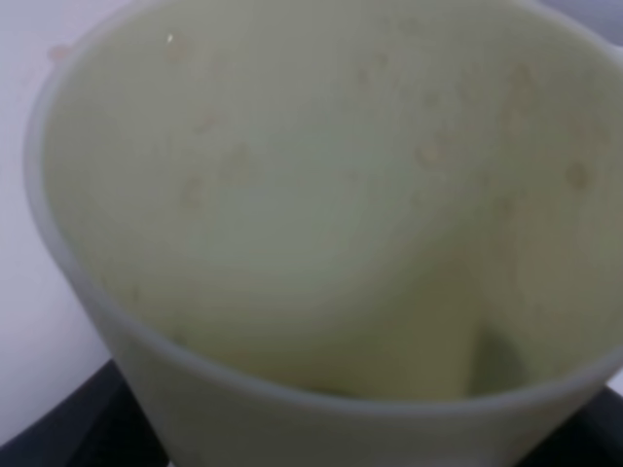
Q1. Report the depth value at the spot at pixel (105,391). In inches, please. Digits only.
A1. 4.1

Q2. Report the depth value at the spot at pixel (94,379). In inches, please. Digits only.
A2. 4.0

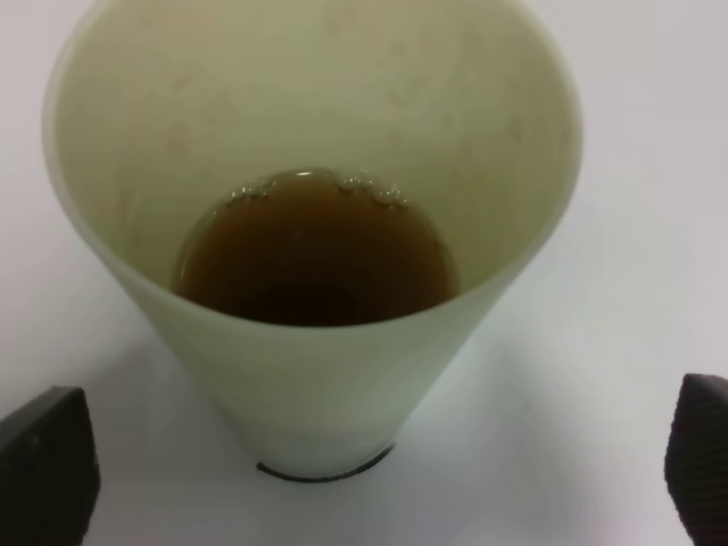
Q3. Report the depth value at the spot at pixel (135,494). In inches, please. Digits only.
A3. 6.9

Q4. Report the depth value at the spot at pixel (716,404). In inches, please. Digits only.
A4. 4.2

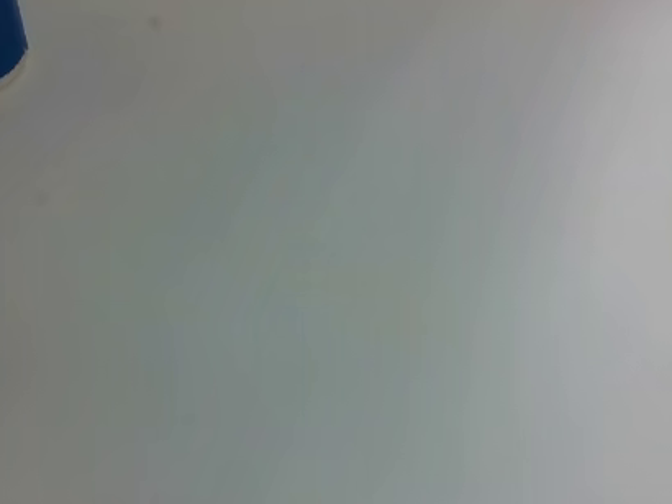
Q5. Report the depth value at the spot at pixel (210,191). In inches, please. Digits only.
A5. 17.4

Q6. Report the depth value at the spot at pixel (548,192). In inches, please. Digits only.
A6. 17.1

